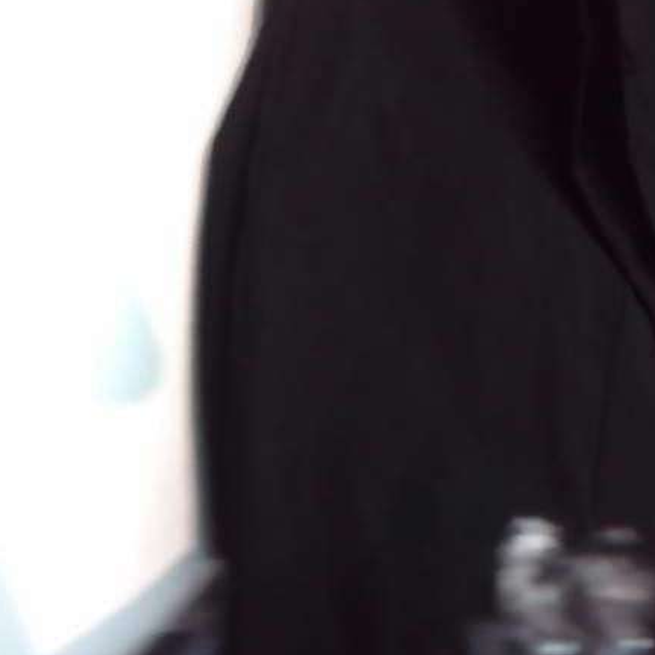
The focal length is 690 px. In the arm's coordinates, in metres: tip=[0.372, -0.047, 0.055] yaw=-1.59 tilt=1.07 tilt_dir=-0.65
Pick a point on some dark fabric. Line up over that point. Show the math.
Dark fabric: at (529, 231)
Going straight down, the gripper lands at: (237, 584)
Gap right in the picture ≈ 0.079 m
Gap up in the picture ≈ 0.088 m
Picture right, in the arm's axes = (cos(yaw), sin(yaw)) = (cos(-1.59), sin(-1.59)) = (-0.019, -1.000)
Picture up, in the arm's axes = (-sin(yaw), cos(yaw)) = (1.000, -0.019)
Move = gap right · picture right + gap up · picture up = 0.079 · (-0.019, -1.000) + 0.088 · (1.000, -0.019) = (0.086, -0.081) m
New position = tip + move = (0.372, -0.047) + (0.086, -0.081) = (0.458, -0.128) m
Distance to move = √(0.086² + (-0.081)²) = 0.118 m
Lined up before the move (within 0.02 m)? 0.118 ≥ 0.02, so no
